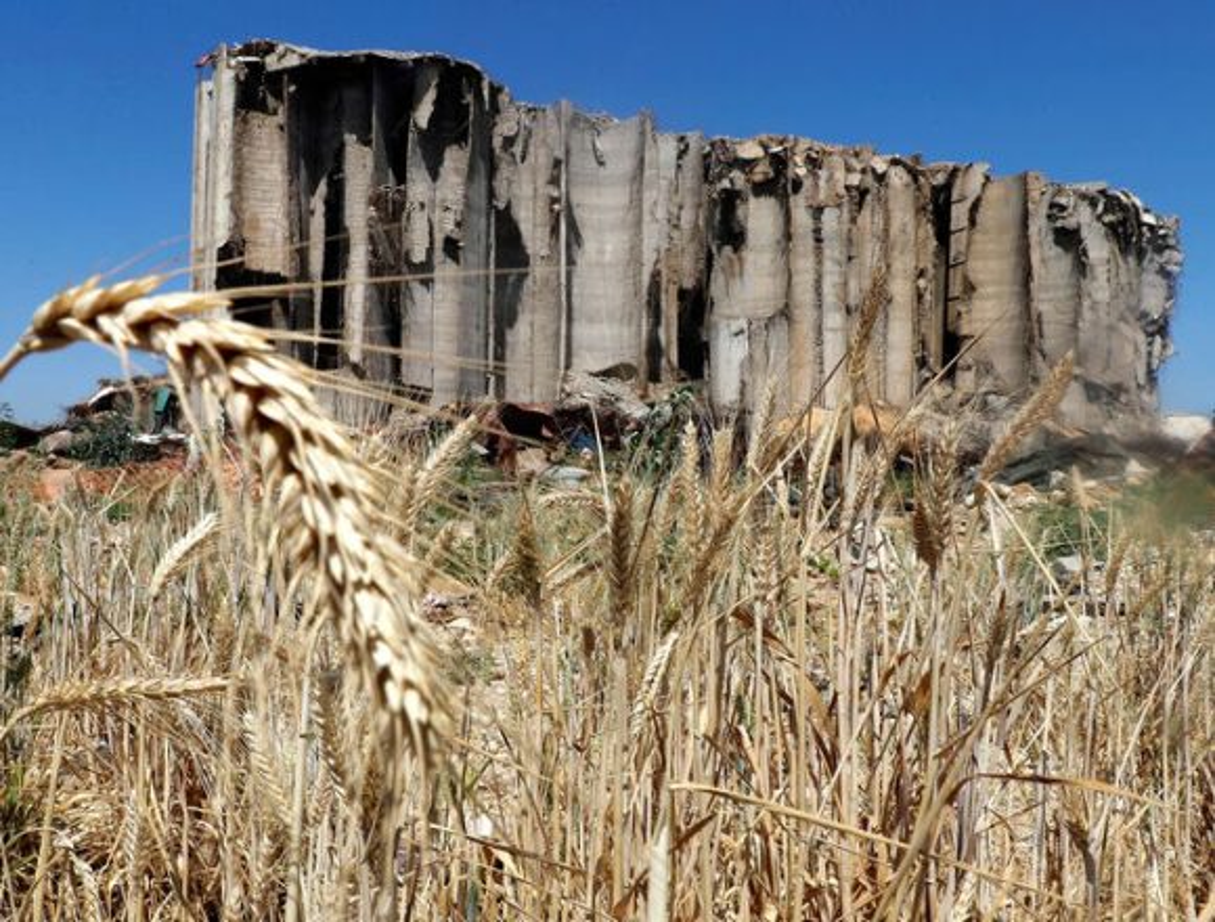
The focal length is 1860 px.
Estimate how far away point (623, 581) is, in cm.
135.8
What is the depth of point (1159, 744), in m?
1.535
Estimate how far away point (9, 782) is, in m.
1.545
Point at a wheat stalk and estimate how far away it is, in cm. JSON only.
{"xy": [181, 552], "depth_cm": 144.9}
